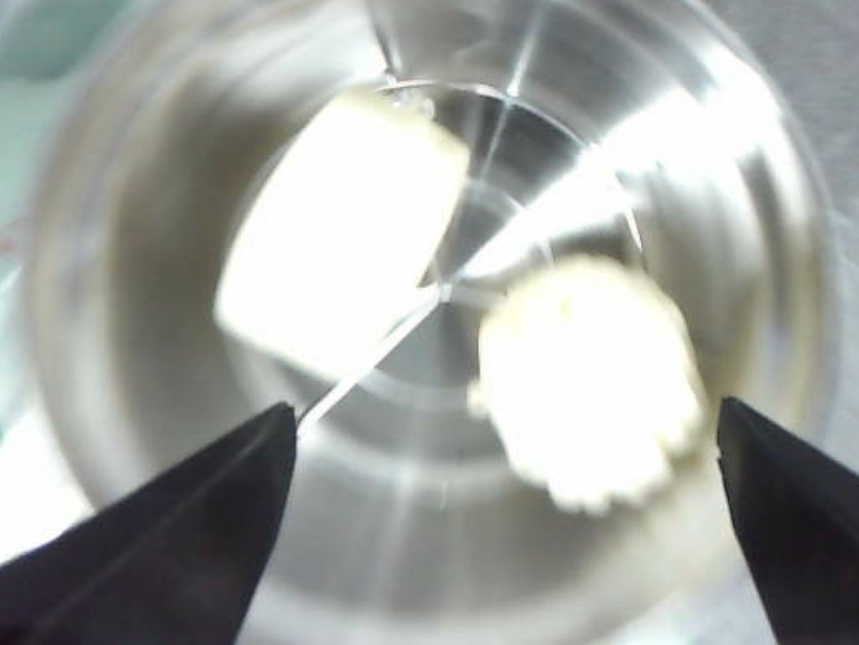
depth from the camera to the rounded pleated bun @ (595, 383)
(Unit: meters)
0.166
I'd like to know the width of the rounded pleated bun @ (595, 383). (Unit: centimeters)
5.1
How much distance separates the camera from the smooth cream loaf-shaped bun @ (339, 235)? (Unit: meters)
0.153
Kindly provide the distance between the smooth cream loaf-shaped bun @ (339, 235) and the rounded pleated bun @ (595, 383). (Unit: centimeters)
6.4
